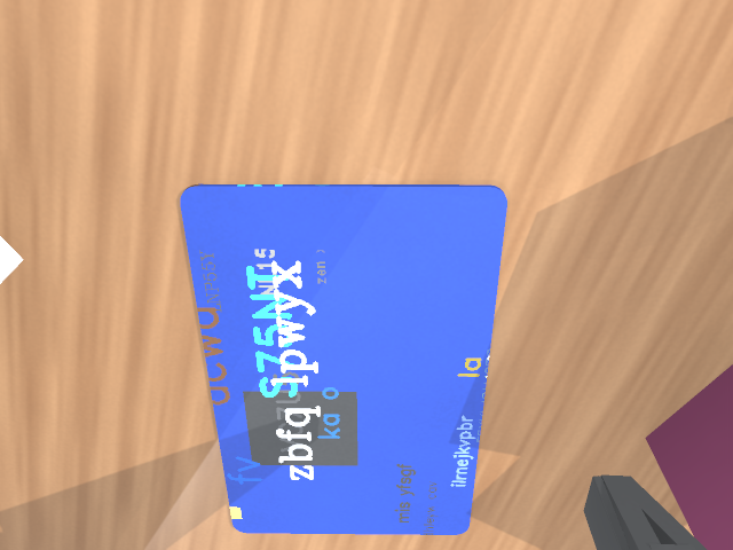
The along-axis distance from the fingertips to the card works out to 39mm.
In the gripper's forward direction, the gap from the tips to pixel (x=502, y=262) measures 40mm.
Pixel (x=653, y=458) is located 89mm from the end effector's fingertips.
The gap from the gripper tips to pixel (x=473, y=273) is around 49mm.
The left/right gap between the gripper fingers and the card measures 6mm right.
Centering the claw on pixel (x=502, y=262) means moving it 33mm right and 12mm up.
